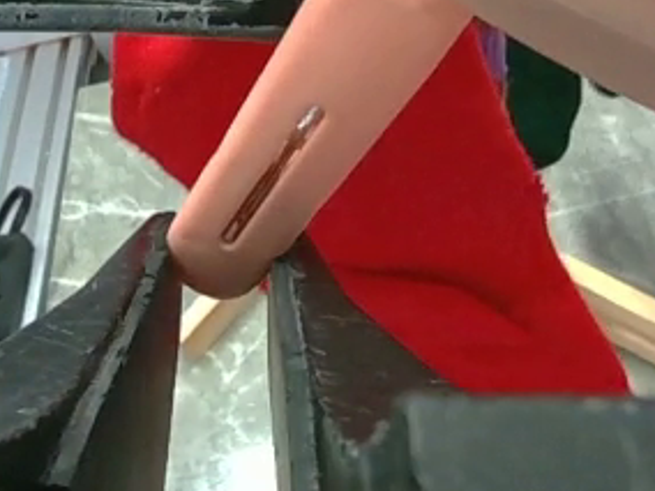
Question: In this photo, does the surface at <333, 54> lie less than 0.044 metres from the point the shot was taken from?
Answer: no

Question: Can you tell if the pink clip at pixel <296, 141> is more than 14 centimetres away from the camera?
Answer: no

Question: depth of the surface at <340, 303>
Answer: approximately 10.9 centimetres

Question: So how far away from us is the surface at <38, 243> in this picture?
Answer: approximately 58.9 centimetres

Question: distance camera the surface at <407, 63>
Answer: approximately 10.3 centimetres

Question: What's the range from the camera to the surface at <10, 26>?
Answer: approximately 11.1 centimetres

